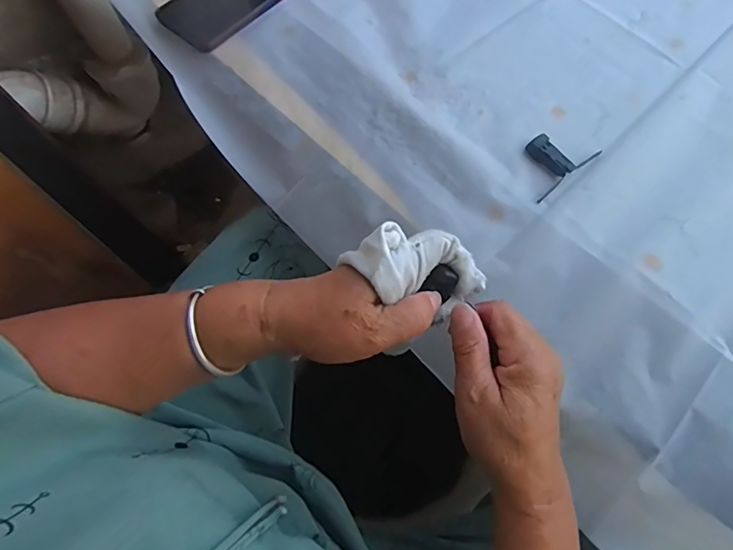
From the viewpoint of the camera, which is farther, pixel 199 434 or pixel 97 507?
pixel 199 434

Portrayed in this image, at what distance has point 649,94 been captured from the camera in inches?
17.38

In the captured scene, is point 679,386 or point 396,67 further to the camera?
point 396,67

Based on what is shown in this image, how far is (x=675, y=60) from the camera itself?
45.5 cm

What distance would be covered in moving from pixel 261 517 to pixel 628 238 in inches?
13.34

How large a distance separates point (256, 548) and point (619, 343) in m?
0.281

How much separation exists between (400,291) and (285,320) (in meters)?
0.068

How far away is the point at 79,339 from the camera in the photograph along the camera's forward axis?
306mm

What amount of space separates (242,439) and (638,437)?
0.313m

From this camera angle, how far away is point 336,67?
0.470 m

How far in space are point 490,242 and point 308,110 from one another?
0.710 ft

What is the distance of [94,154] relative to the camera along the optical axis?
74.9cm

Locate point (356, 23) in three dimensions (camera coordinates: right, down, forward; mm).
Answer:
(-9, -270, 493)

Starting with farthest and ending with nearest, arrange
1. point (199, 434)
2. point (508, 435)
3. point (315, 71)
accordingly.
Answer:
1. point (315, 71)
2. point (199, 434)
3. point (508, 435)

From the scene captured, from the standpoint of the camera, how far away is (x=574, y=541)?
0.918 ft

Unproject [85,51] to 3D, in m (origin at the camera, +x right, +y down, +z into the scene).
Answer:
(-0.378, -0.309, 0.681)

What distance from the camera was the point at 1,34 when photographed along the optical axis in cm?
61.0

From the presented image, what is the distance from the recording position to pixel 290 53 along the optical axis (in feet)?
1.577

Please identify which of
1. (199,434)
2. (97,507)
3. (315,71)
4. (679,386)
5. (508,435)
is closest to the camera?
(97,507)

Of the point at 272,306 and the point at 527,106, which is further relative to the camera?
the point at 527,106

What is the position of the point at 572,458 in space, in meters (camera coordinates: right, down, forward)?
(0.150, 0.131, 0.342)

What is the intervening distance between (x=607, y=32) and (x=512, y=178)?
0.230 meters

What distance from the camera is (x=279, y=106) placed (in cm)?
46.3
